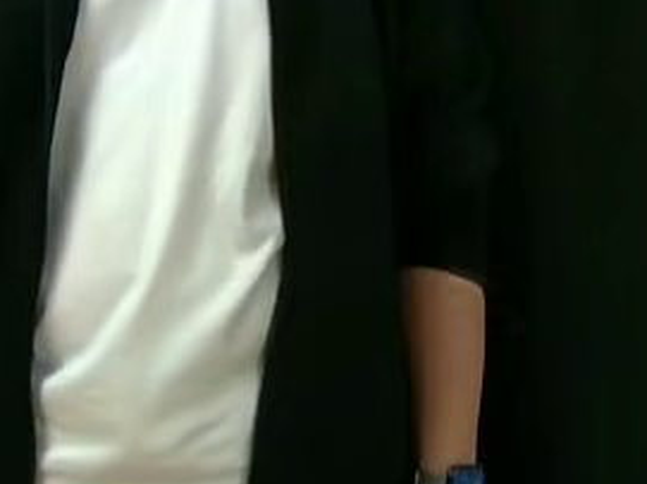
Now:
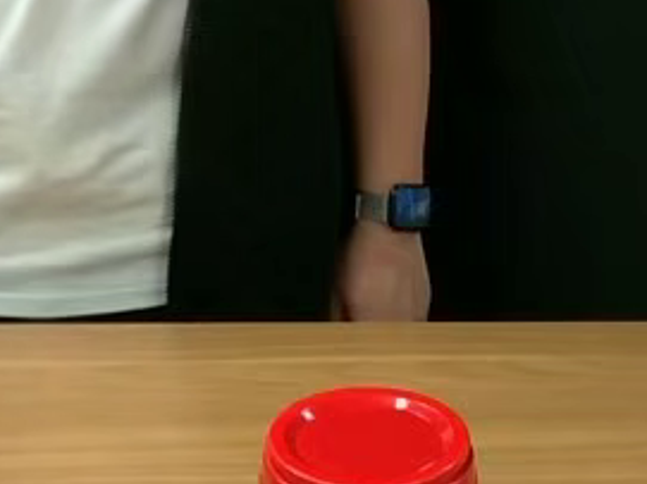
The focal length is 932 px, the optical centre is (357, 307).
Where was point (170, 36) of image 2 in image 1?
[257, 330]
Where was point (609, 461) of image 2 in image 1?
out of view
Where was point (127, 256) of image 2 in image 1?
out of view
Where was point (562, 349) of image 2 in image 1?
out of view
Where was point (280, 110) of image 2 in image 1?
[347, 395]
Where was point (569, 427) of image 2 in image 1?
out of view
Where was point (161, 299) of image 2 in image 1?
out of view
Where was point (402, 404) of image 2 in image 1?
out of view
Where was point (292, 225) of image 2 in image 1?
out of view
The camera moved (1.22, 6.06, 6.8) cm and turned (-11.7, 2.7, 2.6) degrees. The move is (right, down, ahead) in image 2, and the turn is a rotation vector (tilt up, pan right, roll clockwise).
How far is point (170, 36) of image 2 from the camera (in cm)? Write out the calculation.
Match in image 1: (257, 330)
Lens distortion: small
Corrected for the turn = (257, 330) rotated by (11.7, -2.7, -2.6) degrees = (207, 143)
Parallax in y = 143 - 36 = 107 px
Pixels from centre = 143 - 307 = -164 px
Depth = (focal length * move down - pixels from centre * move ahead) / parallax = (932 * 6.06 - (-164) * 6.8) / 107 = (5647.92 - (-1115.2)) / 107 = 6763.12 / 107 = 63.2 cm
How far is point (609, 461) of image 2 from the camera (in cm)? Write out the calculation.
Match in image 1: out of view, so can't triangulate
Depth: about 47.7 cm
